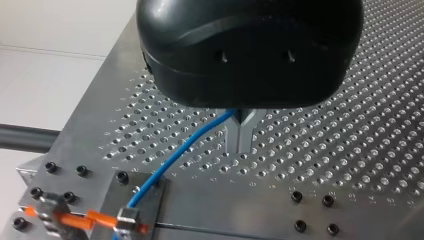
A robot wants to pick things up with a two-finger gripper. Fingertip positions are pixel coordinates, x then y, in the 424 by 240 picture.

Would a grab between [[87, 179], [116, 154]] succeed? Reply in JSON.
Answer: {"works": false, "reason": "misses"}

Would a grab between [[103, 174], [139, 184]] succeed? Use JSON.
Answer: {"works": false, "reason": "slips"}

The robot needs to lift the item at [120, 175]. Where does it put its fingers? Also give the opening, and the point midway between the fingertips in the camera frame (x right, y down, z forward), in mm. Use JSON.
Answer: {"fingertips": [[109, 190], [131, 168]], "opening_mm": 32, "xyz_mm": [-92, 51, 299]}

